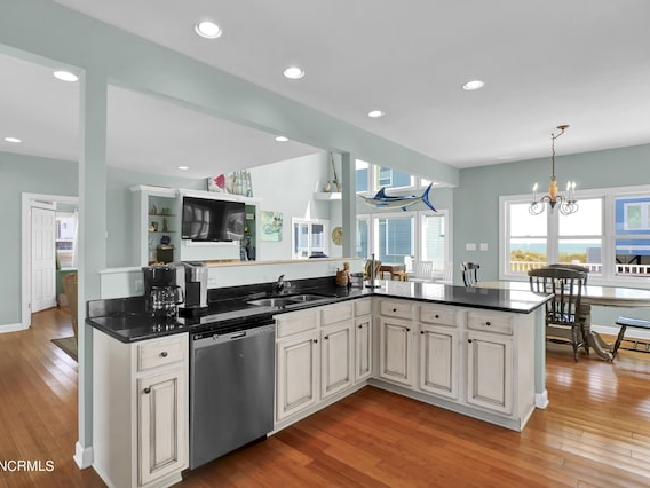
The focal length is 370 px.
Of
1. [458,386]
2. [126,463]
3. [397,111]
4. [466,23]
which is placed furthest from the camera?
[397,111]

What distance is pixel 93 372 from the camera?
2.11 meters

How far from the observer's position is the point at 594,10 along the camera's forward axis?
2.16 meters

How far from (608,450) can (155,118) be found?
4.67 meters

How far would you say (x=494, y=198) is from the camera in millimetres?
6419

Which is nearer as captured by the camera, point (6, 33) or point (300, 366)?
point (6, 33)

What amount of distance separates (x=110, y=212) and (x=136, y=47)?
14.8ft

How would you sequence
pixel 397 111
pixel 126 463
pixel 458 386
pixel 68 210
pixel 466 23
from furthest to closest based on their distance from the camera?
pixel 68 210, pixel 397 111, pixel 458 386, pixel 466 23, pixel 126 463

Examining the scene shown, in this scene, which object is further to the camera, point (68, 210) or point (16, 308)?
point (68, 210)

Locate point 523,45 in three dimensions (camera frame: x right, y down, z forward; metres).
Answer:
(1.37, -1.37, 2.55)

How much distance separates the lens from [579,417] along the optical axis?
2.78m

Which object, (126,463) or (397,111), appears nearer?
(126,463)

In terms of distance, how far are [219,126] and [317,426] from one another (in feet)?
10.5

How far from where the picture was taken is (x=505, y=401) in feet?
8.48

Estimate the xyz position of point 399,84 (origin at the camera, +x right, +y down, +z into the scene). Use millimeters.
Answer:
(646, -1382, 3177)

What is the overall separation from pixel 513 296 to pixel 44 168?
6.52 meters

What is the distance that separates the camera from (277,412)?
8.02ft

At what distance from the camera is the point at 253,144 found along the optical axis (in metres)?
4.80

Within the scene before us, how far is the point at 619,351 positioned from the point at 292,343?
4.34 m

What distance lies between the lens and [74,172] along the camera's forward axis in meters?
5.81

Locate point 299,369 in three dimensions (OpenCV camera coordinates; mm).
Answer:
(-185, 888, 2589)

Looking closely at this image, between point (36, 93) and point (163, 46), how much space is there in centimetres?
158

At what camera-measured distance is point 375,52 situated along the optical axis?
8.62ft
